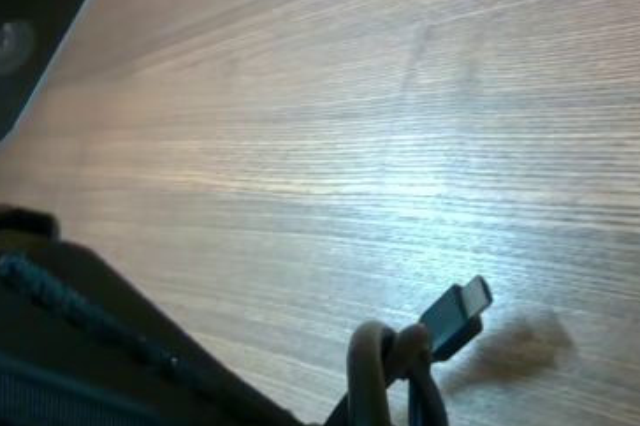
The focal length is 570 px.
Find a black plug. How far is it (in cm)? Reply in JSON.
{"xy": [452, 321], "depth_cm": 21.5}
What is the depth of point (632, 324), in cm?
19.7
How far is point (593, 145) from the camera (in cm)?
22.3
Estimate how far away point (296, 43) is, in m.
0.365
